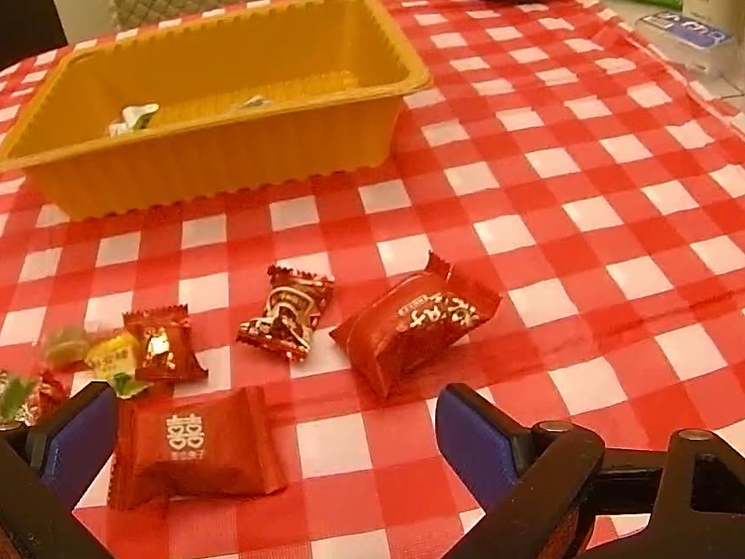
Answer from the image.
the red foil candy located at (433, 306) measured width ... 3.5 cm.
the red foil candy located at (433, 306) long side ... 6.3 cm.
